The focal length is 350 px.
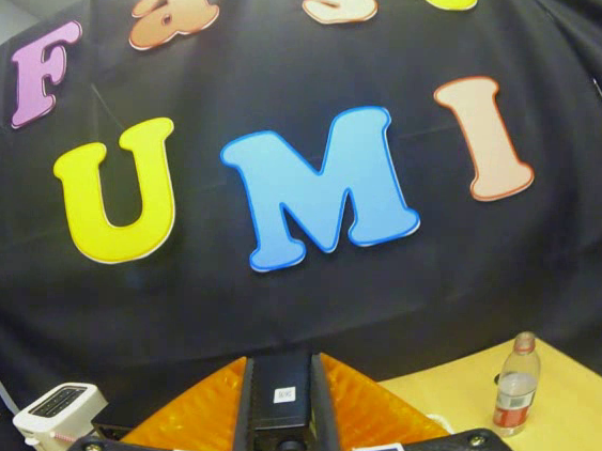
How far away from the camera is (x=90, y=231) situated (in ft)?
1.956

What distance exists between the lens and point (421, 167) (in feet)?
1.948

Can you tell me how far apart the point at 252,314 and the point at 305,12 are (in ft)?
2.269

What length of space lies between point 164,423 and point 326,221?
53.1 centimetres

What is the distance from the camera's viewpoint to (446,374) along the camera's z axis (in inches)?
24.29

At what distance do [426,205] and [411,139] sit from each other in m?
0.140

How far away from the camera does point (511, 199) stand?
0.595 m

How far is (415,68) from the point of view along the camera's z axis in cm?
57.8

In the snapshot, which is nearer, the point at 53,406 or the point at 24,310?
the point at 53,406

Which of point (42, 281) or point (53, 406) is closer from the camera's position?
point (53, 406)

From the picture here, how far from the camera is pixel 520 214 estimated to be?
0.596 metres

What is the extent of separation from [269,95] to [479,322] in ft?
2.181

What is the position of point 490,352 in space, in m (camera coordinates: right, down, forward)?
(0.436, 0.325, 0.645)

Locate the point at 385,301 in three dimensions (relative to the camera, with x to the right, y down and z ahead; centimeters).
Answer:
(16.1, 16.3, 62.0)

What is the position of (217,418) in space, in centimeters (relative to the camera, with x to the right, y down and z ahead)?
(-2.4, 6.8, 8.8)

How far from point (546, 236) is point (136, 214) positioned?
845 millimetres

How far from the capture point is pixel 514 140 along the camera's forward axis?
582 millimetres

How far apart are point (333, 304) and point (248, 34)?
61.4 centimetres

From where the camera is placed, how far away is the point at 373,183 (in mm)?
595

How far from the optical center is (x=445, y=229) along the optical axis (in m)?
0.604
